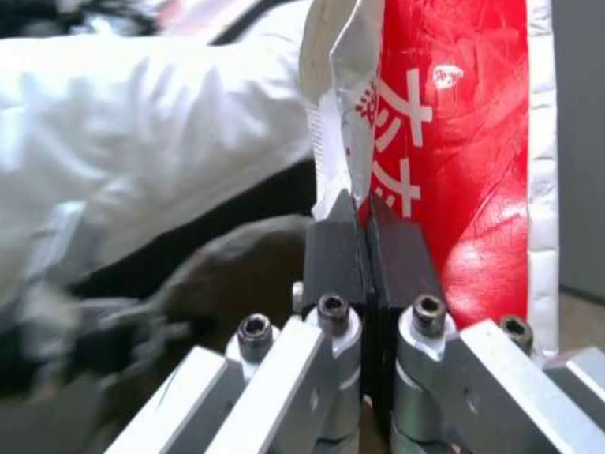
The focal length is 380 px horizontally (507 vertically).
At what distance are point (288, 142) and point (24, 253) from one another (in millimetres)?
482

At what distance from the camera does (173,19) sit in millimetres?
1155

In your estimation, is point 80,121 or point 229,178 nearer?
point 80,121

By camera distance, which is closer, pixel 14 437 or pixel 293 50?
pixel 14 437

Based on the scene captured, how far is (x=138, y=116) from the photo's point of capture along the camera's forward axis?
0.635m

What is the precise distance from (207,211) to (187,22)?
0.489 m

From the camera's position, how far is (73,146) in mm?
580

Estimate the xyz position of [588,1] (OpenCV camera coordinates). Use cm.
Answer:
(70.4, -41.6, 88.7)

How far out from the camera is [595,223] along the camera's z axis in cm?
99.9

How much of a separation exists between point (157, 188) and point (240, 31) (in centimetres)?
34.2

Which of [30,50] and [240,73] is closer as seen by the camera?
[30,50]

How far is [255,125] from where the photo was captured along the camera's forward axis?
77.2 centimetres

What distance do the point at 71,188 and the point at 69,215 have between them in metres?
0.030

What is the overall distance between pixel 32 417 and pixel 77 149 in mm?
343

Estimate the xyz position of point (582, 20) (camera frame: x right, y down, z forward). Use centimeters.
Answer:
(70.2, -38.9, 90.7)

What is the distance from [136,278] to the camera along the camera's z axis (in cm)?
71.2

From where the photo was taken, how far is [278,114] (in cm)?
80.1

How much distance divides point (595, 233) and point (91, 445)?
1248mm

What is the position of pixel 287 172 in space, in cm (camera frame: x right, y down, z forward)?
(-3.4, -9.3, 87.3)

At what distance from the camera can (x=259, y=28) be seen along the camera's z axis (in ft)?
2.682

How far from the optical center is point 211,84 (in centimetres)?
71.9
